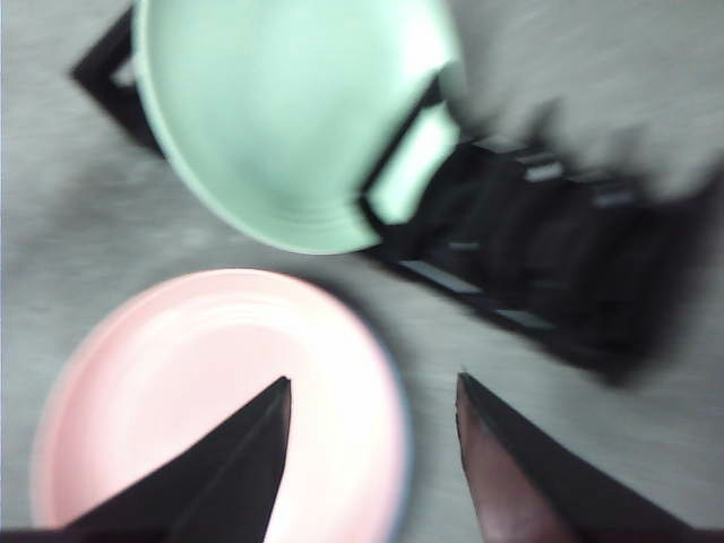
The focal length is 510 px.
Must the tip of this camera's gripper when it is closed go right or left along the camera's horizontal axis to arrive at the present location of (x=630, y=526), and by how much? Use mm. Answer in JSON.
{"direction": "right", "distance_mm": 32}

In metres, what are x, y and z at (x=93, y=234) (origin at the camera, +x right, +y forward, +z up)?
(-0.213, 0.394, 0.027)

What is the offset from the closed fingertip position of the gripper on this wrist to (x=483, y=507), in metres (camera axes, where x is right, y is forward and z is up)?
(0.021, -0.023, -0.017)

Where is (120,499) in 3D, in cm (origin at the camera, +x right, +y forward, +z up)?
(-3.6, 7.3, -3.3)

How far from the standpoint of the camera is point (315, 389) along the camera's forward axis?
311 mm

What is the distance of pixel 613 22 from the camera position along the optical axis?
384 millimetres

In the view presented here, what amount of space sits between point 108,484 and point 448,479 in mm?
206

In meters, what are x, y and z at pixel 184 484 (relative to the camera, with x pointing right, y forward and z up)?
(-0.028, 0.076, -0.032)

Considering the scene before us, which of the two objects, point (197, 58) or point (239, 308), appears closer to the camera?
point (197, 58)

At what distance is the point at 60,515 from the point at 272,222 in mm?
216

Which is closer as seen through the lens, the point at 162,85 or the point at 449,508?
the point at 162,85

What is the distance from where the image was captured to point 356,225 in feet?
1.013

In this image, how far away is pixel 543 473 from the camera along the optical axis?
78 mm

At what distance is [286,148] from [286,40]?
6.3 centimetres

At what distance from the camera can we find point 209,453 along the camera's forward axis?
86 millimetres

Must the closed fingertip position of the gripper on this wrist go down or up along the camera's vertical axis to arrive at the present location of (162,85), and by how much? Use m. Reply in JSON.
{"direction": "up", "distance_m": 0.119}

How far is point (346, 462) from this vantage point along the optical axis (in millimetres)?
290

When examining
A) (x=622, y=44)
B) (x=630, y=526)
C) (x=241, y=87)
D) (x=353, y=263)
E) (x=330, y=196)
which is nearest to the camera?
(x=630, y=526)

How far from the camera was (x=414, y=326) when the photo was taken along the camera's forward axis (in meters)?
0.317

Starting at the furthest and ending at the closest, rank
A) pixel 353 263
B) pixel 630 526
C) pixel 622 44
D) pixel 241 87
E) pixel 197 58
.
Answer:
1. pixel 622 44
2. pixel 353 263
3. pixel 241 87
4. pixel 197 58
5. pixel 630 526

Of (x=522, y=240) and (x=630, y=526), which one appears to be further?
(x=522, y=240)

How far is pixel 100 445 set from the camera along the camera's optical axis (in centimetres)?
32.6

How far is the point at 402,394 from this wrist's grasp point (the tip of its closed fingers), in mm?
186

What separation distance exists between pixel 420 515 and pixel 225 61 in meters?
0.269

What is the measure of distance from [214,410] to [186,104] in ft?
0.594

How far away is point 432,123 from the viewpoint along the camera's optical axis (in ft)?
1.055

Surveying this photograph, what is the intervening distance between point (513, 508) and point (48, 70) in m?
0.563
